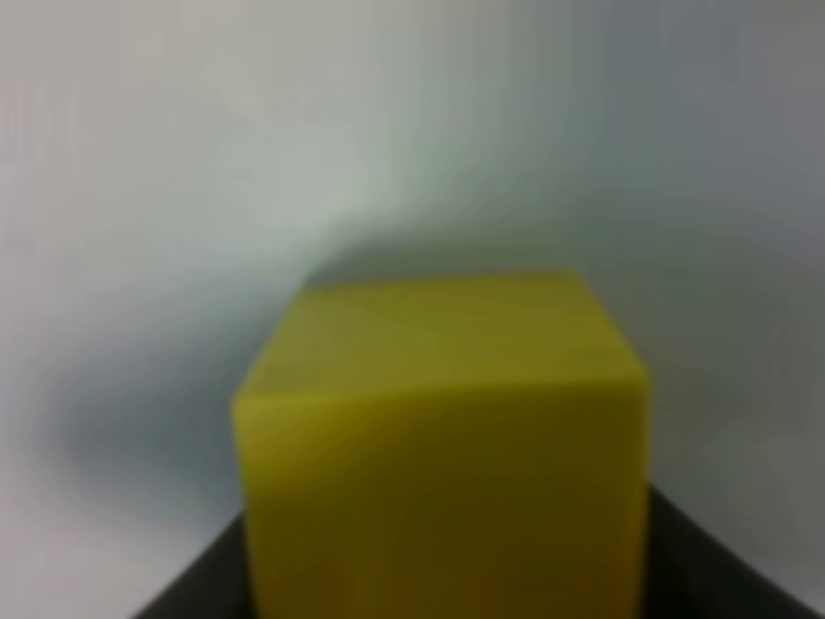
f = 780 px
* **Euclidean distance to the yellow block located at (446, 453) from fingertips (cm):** 4
